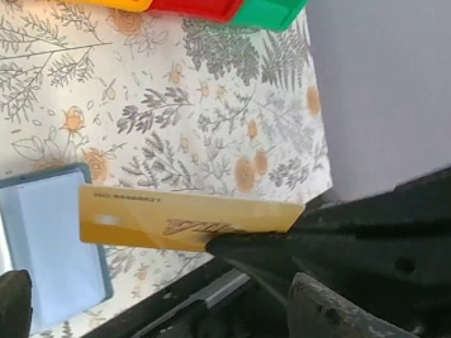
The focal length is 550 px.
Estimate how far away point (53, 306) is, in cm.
36.1
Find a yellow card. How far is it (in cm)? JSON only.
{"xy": [128, 217], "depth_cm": 21.7}
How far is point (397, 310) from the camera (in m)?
0.231
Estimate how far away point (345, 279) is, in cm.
22.9
